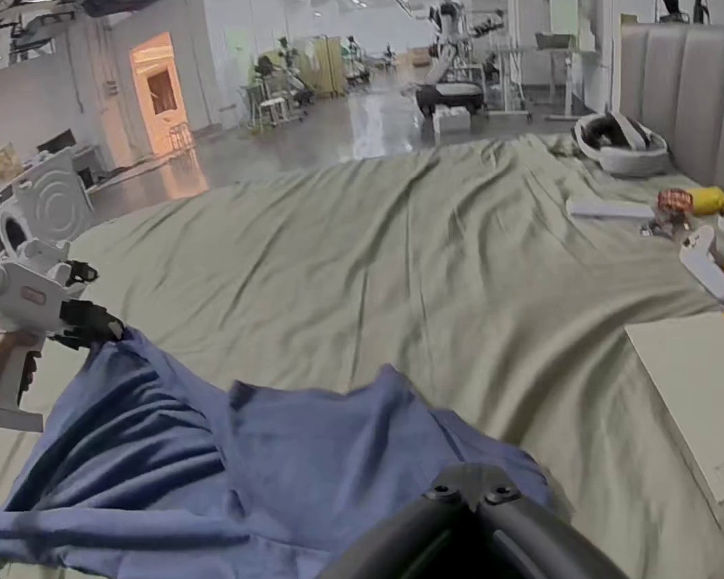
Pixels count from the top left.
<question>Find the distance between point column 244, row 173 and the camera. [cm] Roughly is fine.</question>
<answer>381 cm, roughly.</answer>
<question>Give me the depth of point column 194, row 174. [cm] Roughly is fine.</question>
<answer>It's 451 cm away.</answer>
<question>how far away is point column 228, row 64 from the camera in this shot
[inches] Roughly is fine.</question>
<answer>Its depth is about 252 in.</answer>
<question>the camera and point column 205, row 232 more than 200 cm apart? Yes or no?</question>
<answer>No</answer>
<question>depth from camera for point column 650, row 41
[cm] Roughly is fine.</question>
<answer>Estimated at 62 cm.</answer>
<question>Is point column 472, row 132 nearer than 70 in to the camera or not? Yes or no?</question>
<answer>No</answer>
